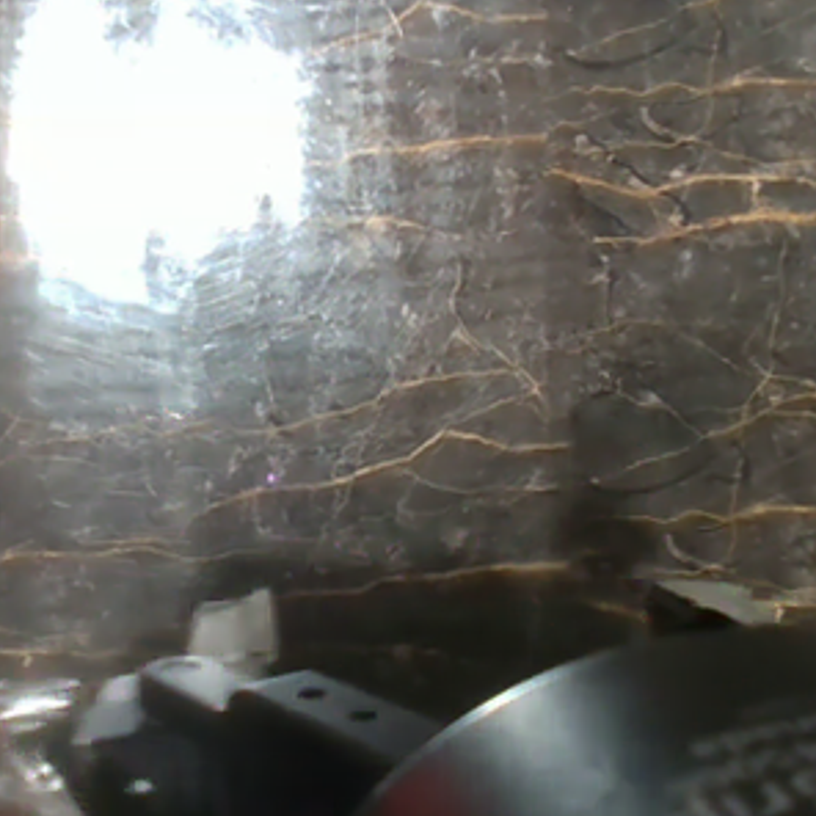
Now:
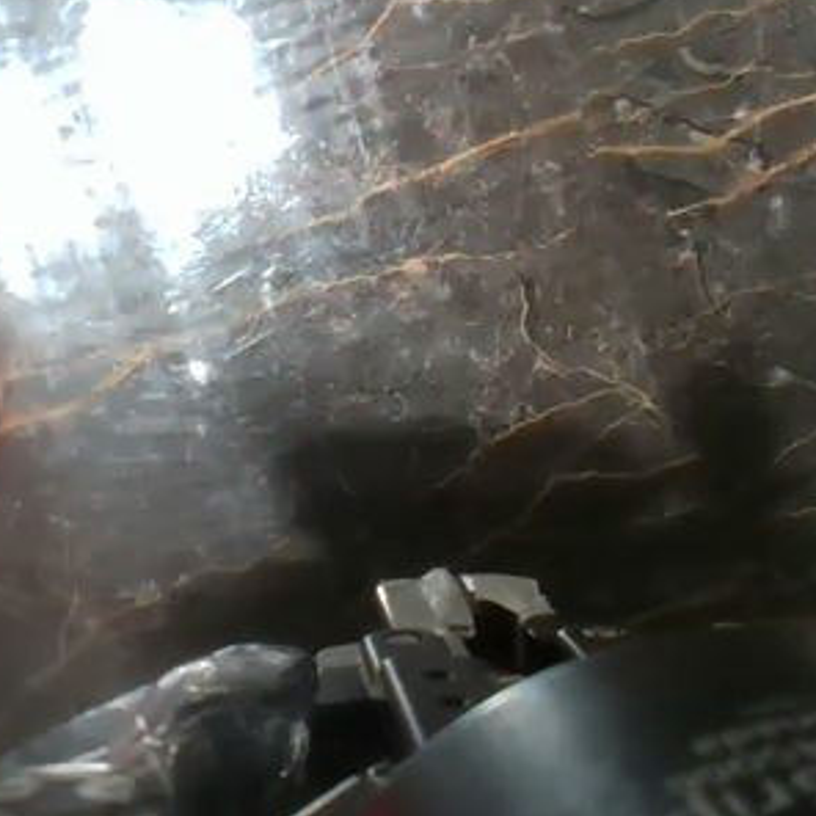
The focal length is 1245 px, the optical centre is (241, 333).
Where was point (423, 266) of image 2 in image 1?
[383, 225]
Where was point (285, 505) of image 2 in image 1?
[213, 392]
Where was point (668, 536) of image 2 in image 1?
[524, 507]
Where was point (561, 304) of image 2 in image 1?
[487, 289]
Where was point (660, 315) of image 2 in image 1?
[566, 321]
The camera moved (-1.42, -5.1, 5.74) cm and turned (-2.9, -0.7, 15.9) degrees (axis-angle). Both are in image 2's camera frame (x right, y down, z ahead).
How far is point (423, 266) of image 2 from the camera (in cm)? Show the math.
Match in image 1: (383, 225)
Lens distortion: small
With the camera's turn undone = (383, 225) rotated by (2.9, 0.7, -15.9) degrees = (355, 125)
Parallax in y = 125 - 266 = -141 px
Pixels from centre = 125 - 333 = -208 px
Depth = (focal length · move down - pixels from centre · move ahead) / parallax = (1245 · (-5.1) - (-208) · 5.74) / (-141) = (-6349.5 - (-1193.92)) / (-141) = -5155.58 / (-141) = 36.6 cm
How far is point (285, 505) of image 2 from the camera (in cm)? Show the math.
Match in image 1: (213, 392)
Lens distortion: small
With the camera's turn undone = (213, 392) rotated by (2.9, 0.7, -15.9) degrees = (237, 333)
Parallax in y = 333 - 505 = -172 px
Pixels from centre = 333 - 333 = 0 px
Depth = (focal length · move down - pixels from centre · move ahead) / parallax = (1245 · (-5.1) - 0 · 5.74) / (-172) = (-6349.5 - 0) / (-172) = -6349.5 / (-172) = 36.9 cm
